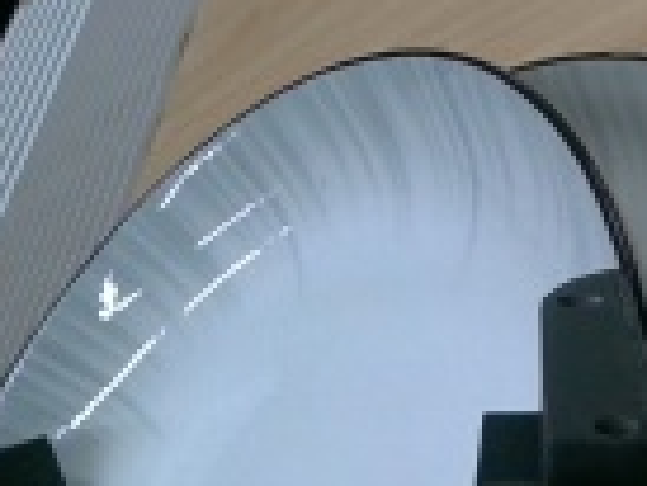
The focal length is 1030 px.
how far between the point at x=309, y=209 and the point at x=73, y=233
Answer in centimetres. 28.2
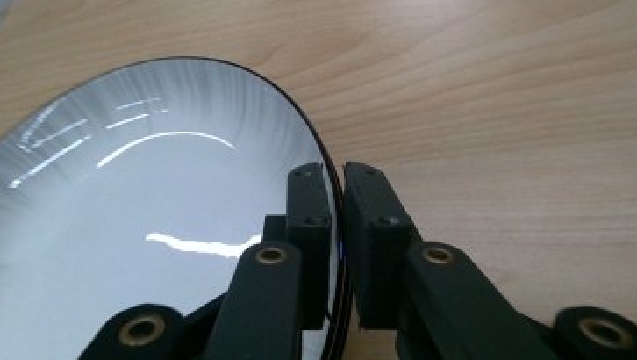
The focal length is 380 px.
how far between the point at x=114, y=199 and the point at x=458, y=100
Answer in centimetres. 16.6
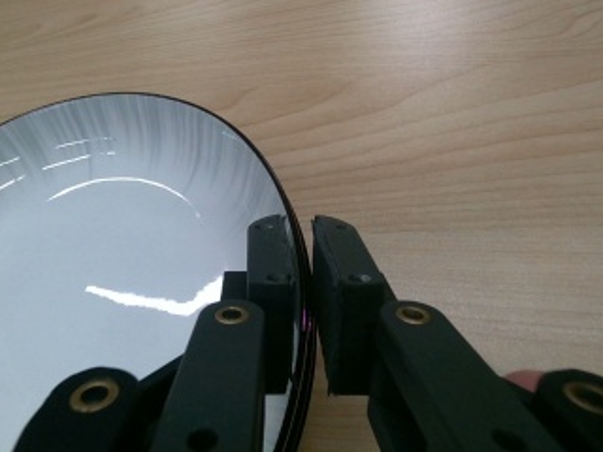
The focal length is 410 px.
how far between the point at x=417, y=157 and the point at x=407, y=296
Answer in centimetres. 6.0
